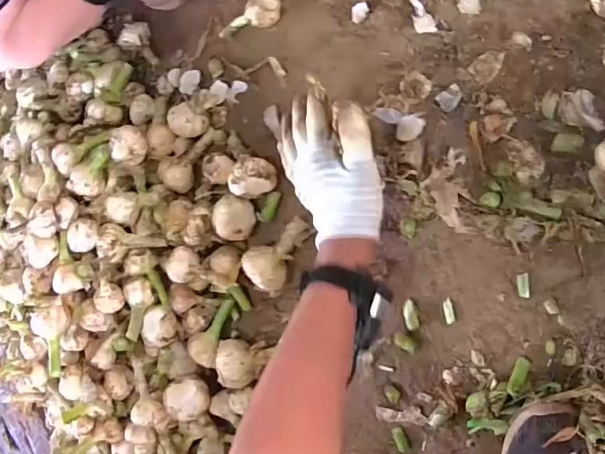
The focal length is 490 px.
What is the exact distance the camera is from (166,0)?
0.65 meters

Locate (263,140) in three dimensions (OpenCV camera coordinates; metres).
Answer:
(-0.051, -0.108, 0.604)

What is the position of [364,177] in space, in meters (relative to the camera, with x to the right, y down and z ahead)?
(0.055, -0.044, 0.430)

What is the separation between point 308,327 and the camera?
1.246 feet

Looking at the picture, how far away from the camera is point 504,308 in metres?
0.47

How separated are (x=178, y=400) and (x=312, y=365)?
0.35m

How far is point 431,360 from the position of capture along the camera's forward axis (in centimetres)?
50.8

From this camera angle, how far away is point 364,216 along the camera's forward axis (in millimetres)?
435

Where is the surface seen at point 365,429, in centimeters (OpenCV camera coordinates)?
(7.5, 25.2, 56.6)

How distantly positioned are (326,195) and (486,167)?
166mm

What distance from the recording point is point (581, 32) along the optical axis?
0.40 m

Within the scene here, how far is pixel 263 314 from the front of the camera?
63.6cm

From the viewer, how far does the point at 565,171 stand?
0.42 metres

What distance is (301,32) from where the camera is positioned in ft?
1.85
